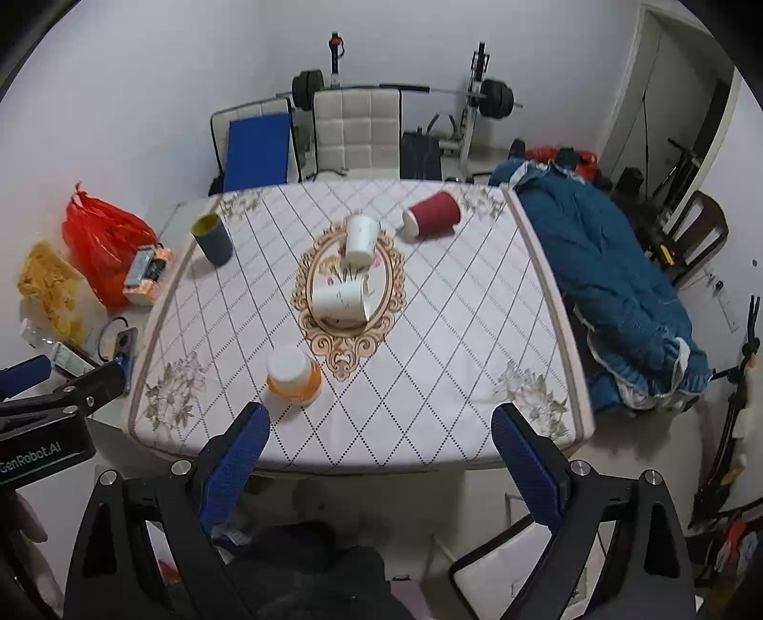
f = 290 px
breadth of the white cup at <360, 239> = 5.8 centimetres
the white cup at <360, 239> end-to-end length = 11.1 centimetres
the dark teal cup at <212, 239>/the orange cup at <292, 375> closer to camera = the orange cup
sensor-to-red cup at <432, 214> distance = 57.7 centimetres
